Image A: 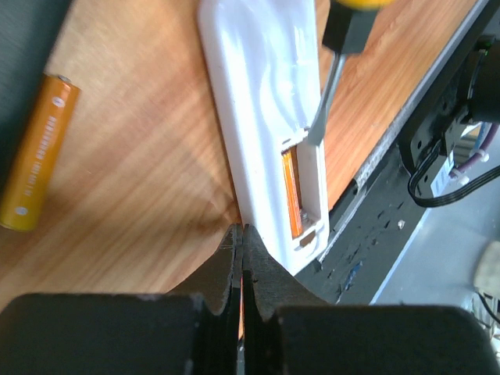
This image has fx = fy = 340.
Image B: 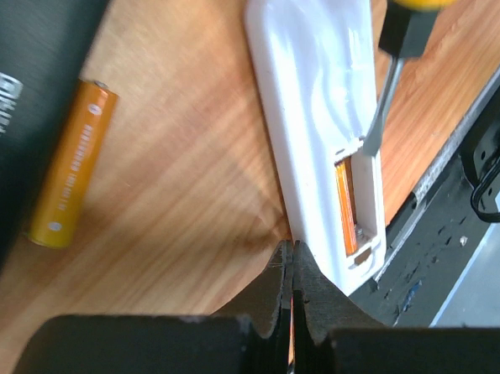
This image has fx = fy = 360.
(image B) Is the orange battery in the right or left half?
Left
